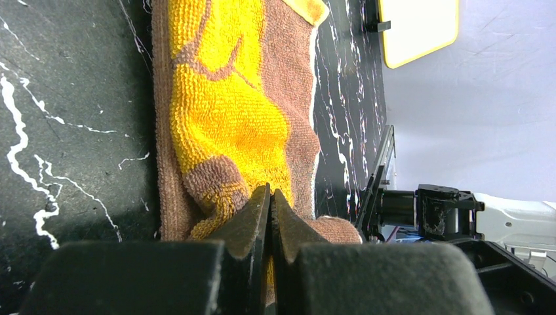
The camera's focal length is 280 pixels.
[request] Identify whichever of pixel <79, 146> and pixel <532, 283> lies farther from the camera.
[reply] pixel <532, 283>
[request] Identify whichever of pixel <229, 99> and pixel <277, 138> lies farther from the camera.
[reply] pixel <277, 138>
[request] Identify whichever of pixel <426, 181> and pixel <469, 96> lies farther from the camera.
[reply] pixel <426, 181>
[request] Work out how far pixel <162, 82> is from the camera's viewpoint. In centimeters, please.
[reply] 10.6
[request] Find the distance between pixel <426, 181> and pixel <277, 138>. In centimeters, please.
[reply] 71.3
